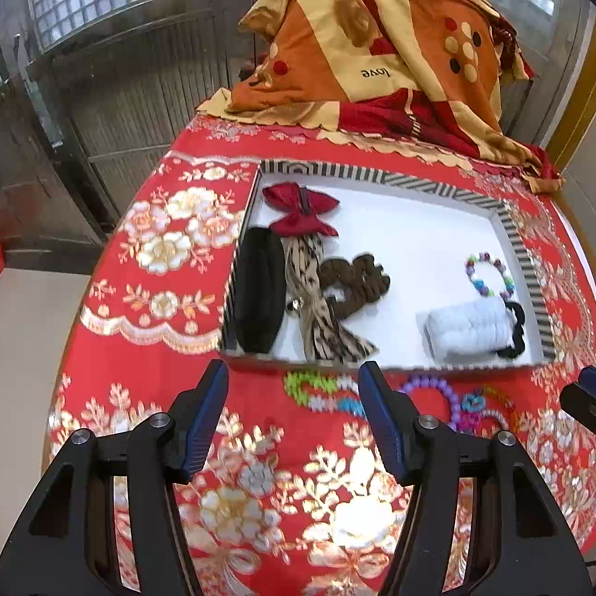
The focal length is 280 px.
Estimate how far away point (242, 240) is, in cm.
23.1
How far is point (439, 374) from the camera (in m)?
0.21
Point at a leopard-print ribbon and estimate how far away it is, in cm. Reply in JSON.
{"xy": [319, 317], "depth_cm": 22.7}
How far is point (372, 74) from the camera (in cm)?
38.7
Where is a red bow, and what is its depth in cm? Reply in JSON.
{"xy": [300, 211], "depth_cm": 26.9}
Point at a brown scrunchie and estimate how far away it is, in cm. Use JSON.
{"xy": [355, 284], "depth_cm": 23.6}
